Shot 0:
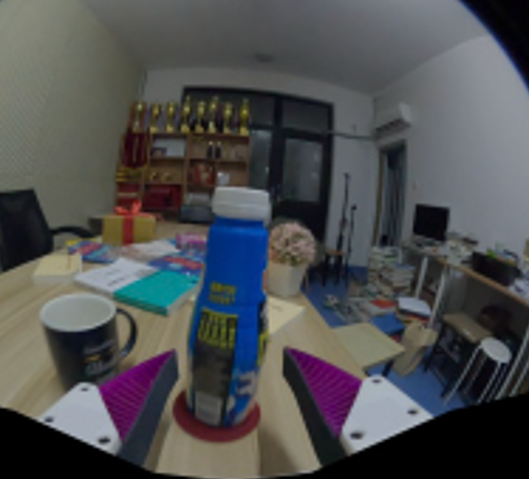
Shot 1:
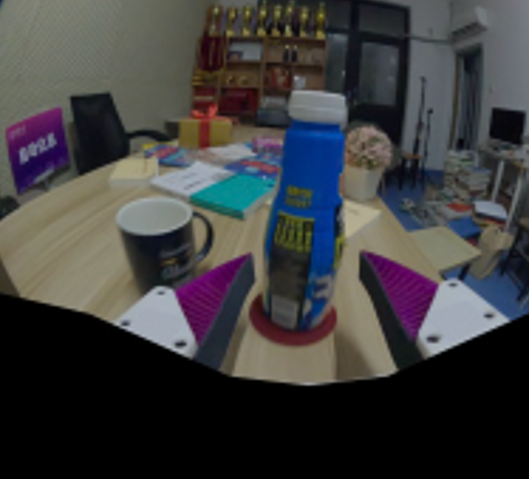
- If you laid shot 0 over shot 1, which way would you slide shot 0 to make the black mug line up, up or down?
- up
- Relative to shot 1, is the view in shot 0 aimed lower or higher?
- higher
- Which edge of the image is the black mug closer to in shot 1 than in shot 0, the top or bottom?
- top
